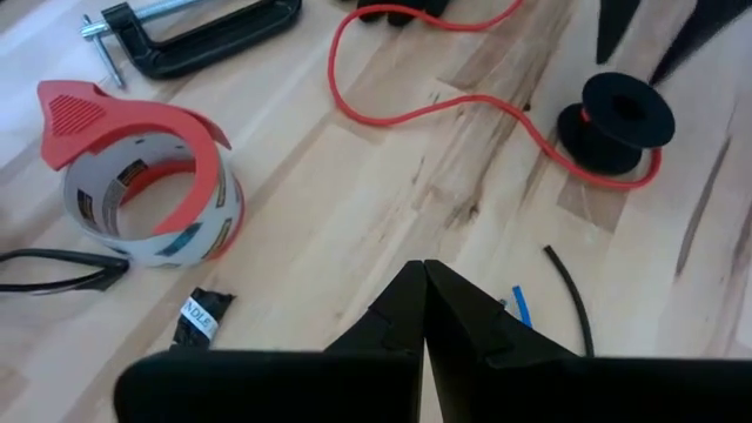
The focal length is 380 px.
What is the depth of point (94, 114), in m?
0.22
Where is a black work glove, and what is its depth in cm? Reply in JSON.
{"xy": [397, 19], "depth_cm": 33.0}
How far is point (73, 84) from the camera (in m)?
0.23
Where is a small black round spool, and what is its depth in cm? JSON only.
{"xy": [619, 123], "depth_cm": 25.6}
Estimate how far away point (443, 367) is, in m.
0.08
